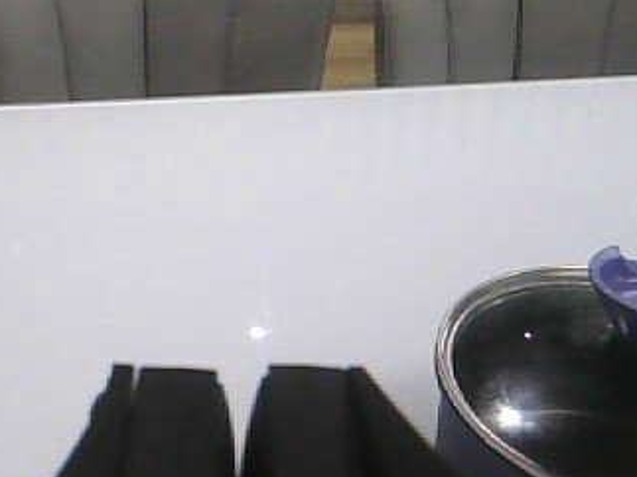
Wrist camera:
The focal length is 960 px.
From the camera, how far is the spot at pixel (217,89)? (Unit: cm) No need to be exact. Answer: 133
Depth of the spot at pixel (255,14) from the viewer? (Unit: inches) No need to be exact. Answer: 50
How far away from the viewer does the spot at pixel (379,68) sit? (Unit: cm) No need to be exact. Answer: 128
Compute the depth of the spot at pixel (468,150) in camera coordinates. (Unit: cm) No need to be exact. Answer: 82
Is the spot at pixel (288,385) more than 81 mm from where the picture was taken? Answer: yep
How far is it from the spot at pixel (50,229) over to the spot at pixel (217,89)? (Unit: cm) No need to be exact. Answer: 68
